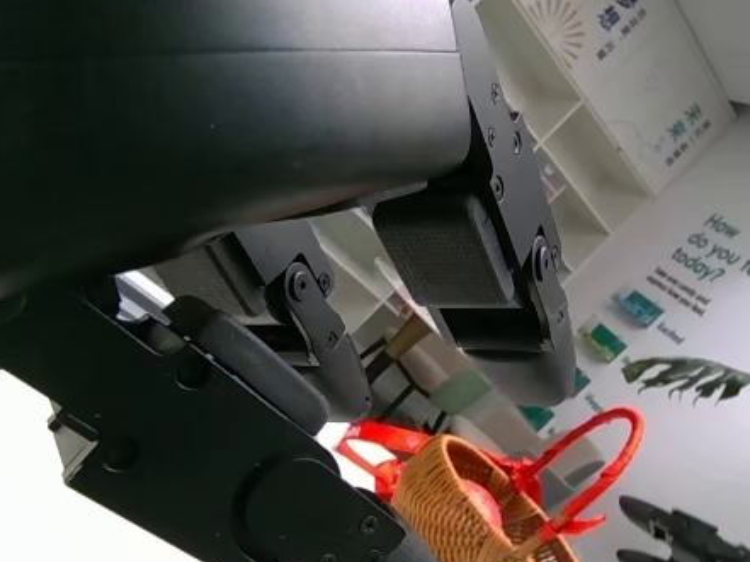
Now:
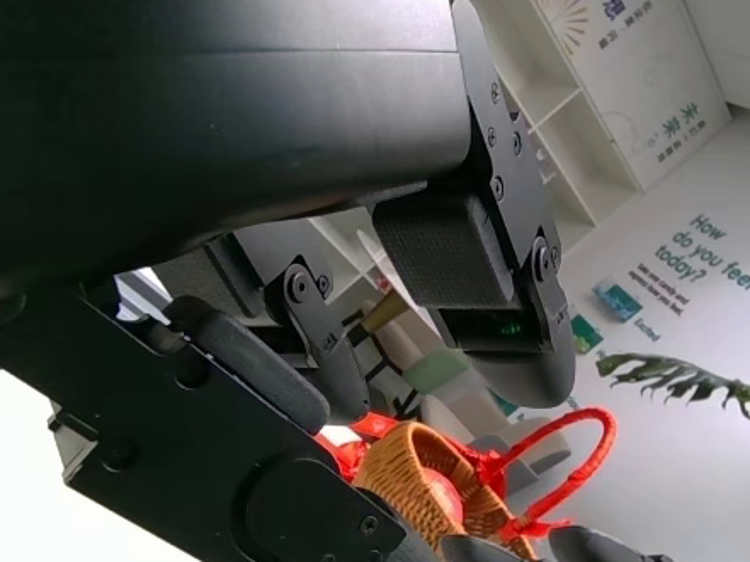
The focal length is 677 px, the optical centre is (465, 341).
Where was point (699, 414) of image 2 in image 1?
[729, 412]
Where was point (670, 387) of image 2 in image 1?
[698, 388]
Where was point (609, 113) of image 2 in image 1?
[613, 122]
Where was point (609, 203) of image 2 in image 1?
[621, 210]
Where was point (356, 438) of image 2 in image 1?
[391, 457]
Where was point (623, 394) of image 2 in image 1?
[651, 398]
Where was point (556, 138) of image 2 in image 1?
[563, 152]
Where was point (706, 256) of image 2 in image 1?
[723, 254]
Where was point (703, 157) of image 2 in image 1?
[711, 157]
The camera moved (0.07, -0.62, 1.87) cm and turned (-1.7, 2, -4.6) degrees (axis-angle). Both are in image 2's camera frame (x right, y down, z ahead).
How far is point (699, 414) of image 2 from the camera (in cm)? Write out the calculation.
Match in image 1: (729, 412)
Lens distortion: small
Without the rotation = (729, 412) rotated by (1.7, -2, 4.6) degrees = (696, 411)
Disparity in x = 696 - 699 = -3 px, too small to triangulate
Estimated depth ≈ 302.3 cm
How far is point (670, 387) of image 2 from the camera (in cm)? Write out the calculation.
Match in image 1: (698, 388)
Lens distortion: small
Without the rotation = (698, 388) rotated by (1.7, -2, 4.6) degrees = (668, 385)
Disparity in x = 668 - 670 = -2 px, too small to triangulate
Estimated depth ≈ 212.6 cm
